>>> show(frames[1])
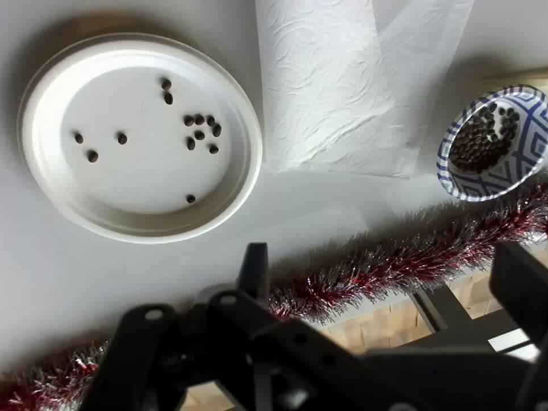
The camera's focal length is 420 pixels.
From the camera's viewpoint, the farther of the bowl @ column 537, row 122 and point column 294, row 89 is the bowl @ column 537, row 122.
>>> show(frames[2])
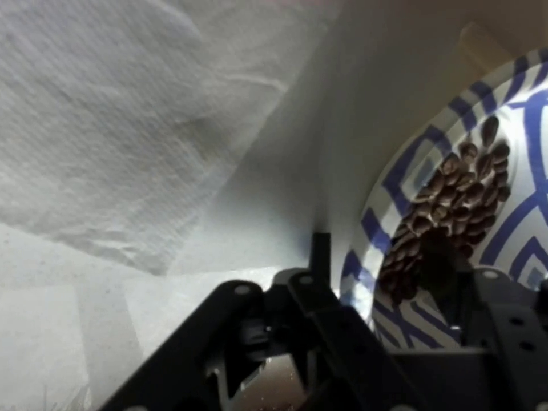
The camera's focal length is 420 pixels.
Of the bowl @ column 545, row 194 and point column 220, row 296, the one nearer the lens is point column 220, row 296.
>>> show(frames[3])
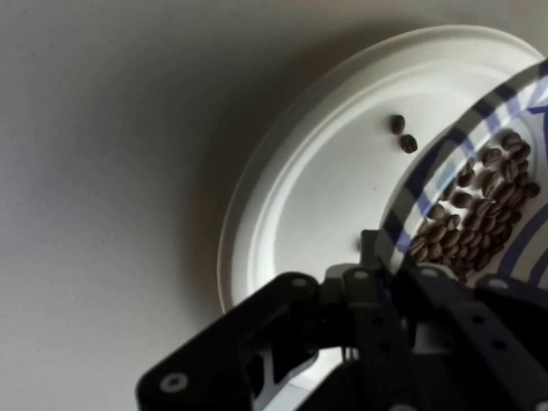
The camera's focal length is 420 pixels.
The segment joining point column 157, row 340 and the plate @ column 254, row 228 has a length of 3.3 inches.
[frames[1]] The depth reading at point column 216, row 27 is 15.3 inches.
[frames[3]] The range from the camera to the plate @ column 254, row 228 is 7.7 inches.
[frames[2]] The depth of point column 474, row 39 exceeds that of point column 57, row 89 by 1.9 inches.
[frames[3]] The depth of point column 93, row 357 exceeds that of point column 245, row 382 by 5.0 inches.
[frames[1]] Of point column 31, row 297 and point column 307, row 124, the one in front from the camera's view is point column 307, row 124.
